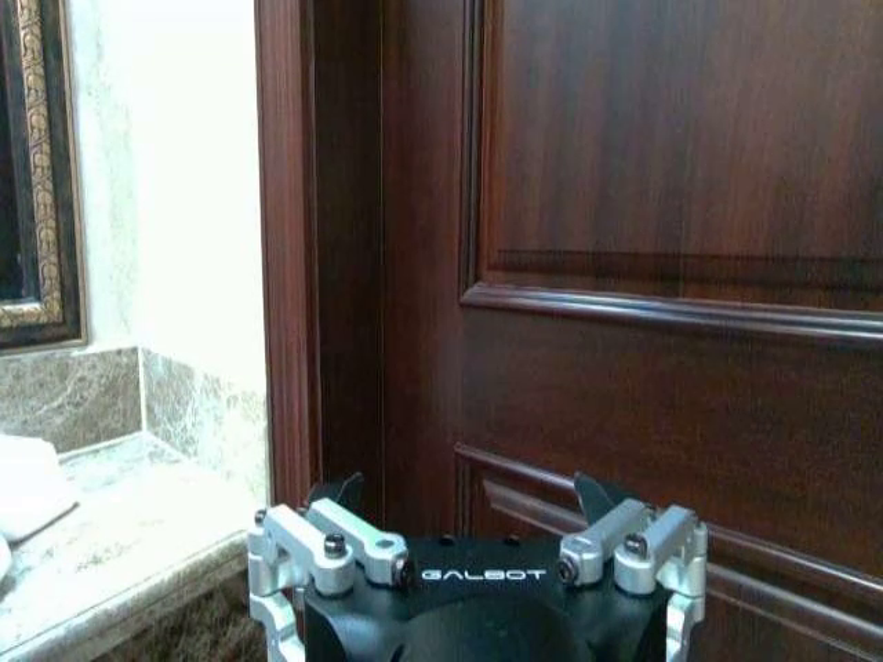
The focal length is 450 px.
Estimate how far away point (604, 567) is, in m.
0.127
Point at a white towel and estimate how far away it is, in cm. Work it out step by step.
Location: (35, 490)
Edge pixels: (37, 439), (37, 530)
Span in the image = 530 − 439 = 91 px
Physical span ≈ 10.2 cm
Depth = focal length × physical span / span in the image = 450 × 10.2 / 91 = 50.4 cm
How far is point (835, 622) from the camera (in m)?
0.314
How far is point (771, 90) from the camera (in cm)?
31.6
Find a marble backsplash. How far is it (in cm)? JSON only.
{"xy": [72, 399], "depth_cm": 65.3}
